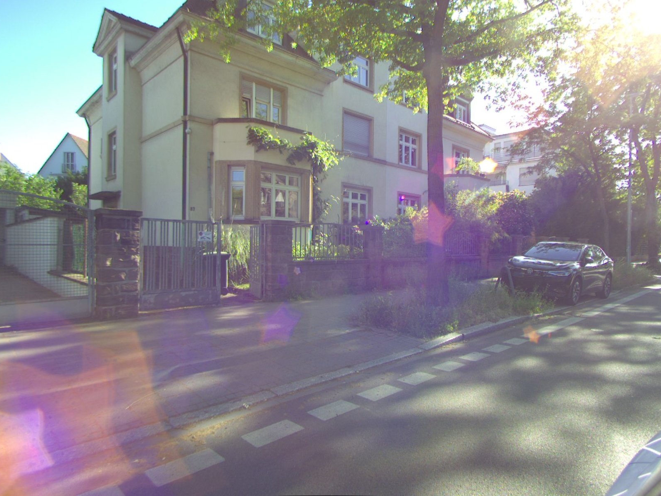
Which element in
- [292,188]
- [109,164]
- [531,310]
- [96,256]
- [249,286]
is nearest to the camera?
[96,256]

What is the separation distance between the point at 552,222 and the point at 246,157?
71.8ft

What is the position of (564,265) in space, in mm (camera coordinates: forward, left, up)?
(10599, -6011, -417)

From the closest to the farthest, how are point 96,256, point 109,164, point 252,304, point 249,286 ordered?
point 96,256
point 252,304
point 249,286
point 109,164

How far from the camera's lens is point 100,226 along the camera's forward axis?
6894mm

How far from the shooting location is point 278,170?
46.3ft

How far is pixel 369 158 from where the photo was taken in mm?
18970

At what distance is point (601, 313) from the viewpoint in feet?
30.9

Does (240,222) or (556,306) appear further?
(240,222)

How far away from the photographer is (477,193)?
2356 centimetres

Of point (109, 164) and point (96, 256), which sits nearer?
point (96, 256)

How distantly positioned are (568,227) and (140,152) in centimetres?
2496

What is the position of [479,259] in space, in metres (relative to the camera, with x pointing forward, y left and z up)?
(15.86, -5.71, -0.42)

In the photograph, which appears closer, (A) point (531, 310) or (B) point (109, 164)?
(A) point (531, 310)

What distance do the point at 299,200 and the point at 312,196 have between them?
1210 mm

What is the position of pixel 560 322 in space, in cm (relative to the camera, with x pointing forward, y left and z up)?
(831, -463, -143)

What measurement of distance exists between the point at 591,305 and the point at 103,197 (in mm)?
17377

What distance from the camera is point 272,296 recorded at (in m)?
9.18

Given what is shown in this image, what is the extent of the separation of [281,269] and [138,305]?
320 centimetres

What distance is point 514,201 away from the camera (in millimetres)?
23834

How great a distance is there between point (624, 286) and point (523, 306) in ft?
27.4

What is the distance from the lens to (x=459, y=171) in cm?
2759

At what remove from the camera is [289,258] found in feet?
35.6
